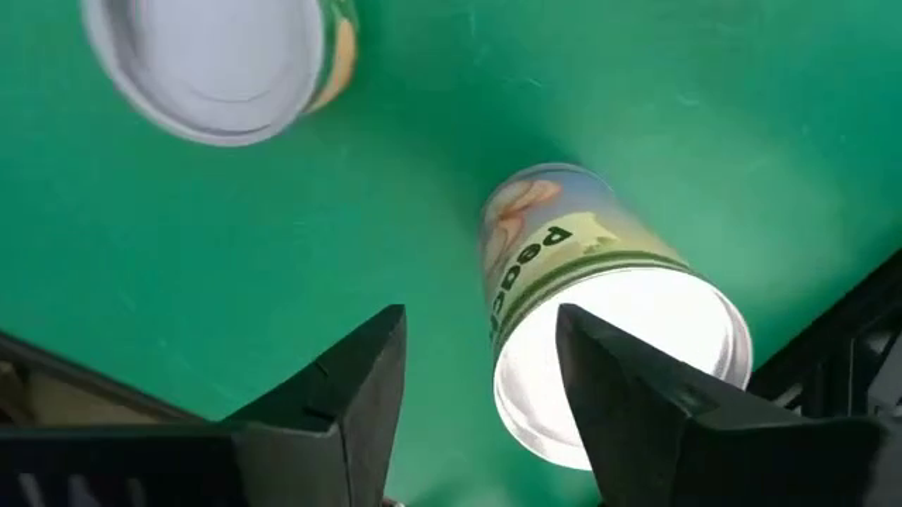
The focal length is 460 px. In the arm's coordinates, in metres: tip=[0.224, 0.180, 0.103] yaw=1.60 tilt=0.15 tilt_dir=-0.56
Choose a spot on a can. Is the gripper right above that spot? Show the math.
Can: at (663, 318)
Spot straight below the gripper: (493, 184)
Gap right in the image ≈ 0.050 m
Gap up in the image ≈ -0.010 m
Image right, in the arm's axes = (cos(yaw), sin(yaw)) = (cos(1.60), sin(1.60)) = (-0.029, 1.000)
Image up, in the arm's axes = (-sin(yaw), cos(yaw)) = (-1.000, -0.029)
Move = gap right × image right + gap up × image up = 0.050 × (-0.029, 1.000) + (-0.010) × (-1.000, -0.029) = (0.009, 0.050) m
New position = tip + move = (0.224, 0.180) + (0.009, 0.050) = (0.233, 0.230) m
Length of the move = √(0.009² + 0.050²) = 0.051 m
Lined up (within 0.02 m)? 0.051 ≥ 0.02, so no
